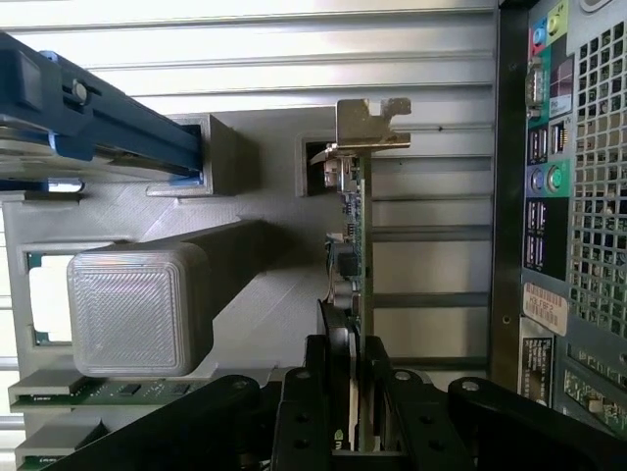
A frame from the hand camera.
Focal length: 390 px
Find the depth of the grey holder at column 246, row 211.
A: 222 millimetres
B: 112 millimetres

A

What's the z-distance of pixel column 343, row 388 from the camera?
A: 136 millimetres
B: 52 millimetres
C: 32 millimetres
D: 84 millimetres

A

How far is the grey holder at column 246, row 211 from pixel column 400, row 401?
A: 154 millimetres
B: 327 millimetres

A

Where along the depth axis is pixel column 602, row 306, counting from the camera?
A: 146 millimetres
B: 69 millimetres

A

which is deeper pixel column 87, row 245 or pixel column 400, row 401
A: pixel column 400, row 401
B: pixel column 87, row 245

B

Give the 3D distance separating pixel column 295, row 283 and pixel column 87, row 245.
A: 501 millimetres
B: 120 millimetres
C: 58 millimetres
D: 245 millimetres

B

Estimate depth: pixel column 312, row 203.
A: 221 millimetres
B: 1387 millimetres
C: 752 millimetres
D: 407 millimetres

A

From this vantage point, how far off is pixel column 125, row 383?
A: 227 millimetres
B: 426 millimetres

A

